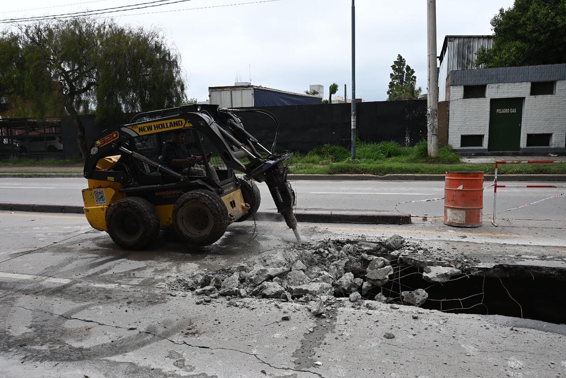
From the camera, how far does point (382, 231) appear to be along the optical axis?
6801mm

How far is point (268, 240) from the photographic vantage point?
6.42 meters

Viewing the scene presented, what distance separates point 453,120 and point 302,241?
14250mm

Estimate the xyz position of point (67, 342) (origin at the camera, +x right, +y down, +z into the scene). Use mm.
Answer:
(-1808, 1281, 3547)

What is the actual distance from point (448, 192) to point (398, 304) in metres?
3.44

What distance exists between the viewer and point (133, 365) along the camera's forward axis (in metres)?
3.16

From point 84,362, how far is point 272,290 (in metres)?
1.79

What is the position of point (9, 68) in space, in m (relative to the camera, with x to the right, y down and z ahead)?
(-14.06, -6.20, 21.73)

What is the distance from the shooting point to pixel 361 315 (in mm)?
3766

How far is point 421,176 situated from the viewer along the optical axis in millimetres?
13984

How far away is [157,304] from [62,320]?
857 millimetres

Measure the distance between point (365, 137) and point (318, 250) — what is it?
1495 centimetres

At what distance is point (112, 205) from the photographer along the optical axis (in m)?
6.13

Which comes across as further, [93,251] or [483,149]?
[483,149]

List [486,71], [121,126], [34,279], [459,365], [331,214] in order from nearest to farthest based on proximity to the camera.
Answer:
1. [459,365]
2. [34,279]
3. [121,126]
4. [331,214]
5. [486,71]

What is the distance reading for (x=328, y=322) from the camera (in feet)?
11.9

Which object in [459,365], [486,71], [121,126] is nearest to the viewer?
[459,365]

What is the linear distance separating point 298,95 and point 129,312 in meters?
29.6

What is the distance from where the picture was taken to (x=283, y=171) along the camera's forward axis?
229 inches

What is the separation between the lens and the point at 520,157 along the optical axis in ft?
56.0

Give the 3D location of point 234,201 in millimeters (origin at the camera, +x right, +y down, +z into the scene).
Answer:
(-735, 190, 6352)

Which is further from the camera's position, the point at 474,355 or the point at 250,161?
the point at 250,161

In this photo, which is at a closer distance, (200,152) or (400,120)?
(200,152)
